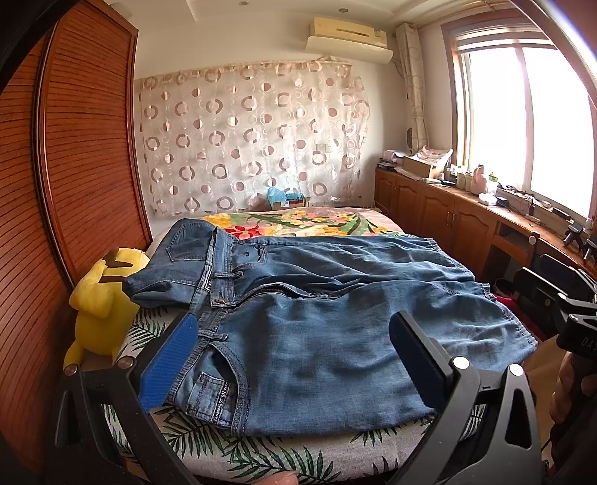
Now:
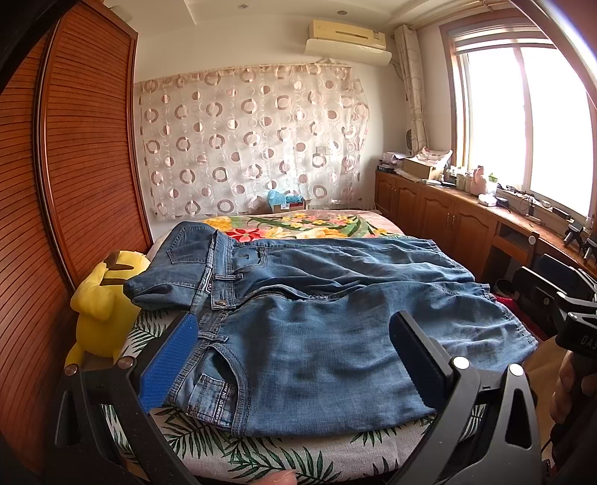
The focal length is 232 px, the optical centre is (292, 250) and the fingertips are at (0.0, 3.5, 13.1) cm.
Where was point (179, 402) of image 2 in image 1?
[178, 401]
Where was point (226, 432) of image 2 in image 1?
[226, 431]
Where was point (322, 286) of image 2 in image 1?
[322, 284]
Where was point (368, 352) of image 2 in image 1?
[369, 351]
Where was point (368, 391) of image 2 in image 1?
[368, 390]
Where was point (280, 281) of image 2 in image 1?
[280, 278]
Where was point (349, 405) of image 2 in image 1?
[349, 405]
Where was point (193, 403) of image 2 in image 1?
[192, 402]
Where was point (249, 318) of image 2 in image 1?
[249, 316]
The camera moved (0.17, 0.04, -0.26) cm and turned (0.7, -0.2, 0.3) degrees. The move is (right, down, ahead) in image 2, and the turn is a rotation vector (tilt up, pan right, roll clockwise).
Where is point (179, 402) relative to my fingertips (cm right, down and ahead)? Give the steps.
Same point in image 1: (178, 401)
Lens distortion: too large to triangulate
Depth by eye ≈ 18.8 cm
Right of the camera ≈ -12.2 cm
Down from the camera ≈ 16.4 cm
Offset = (right, down, depth) - fingertips = (-12.2, 16.4, 18.8) - (0.0, 3.5, 13.1) = (-12.2, 12.9, 5.7) cm
Between the fingers? no
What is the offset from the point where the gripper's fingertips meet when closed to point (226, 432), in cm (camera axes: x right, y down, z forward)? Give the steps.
Same point in image 1: (226, 431)
Lens distortion: too large to triangulate
Depth by eye ≈ 17.5 cm
Right of the camera ≈ -6.7 cm
Down from the camera ≈ 18.5 cm
Offset = (right, down, depth) - fingertips = (-6.7, 18.5, 17.5) - (0.0, 3.5, 13.1) = (-6.7, 15.0, 4.4) cm
Between the fingers? no
